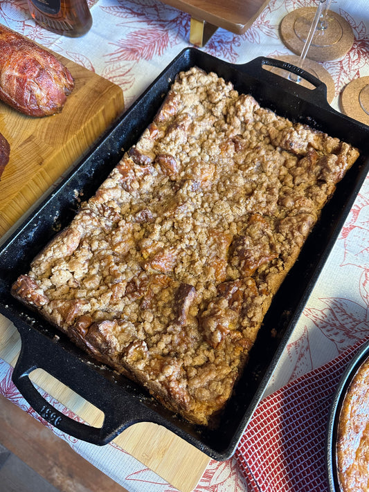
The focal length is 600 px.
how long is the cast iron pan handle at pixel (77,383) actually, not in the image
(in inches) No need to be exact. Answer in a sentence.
End to end, the cast iron pan handle at pixel (77,383) spans about 5 inches.

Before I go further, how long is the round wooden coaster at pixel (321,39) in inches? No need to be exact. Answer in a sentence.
The longest side of the round wooden coaster at pixel (321,39) is approximately 4 inches.

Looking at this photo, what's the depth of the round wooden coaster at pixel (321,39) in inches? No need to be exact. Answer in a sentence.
From where the picture was taken, the round wooden coaster at pixel (321,39) is about 33 inches away.

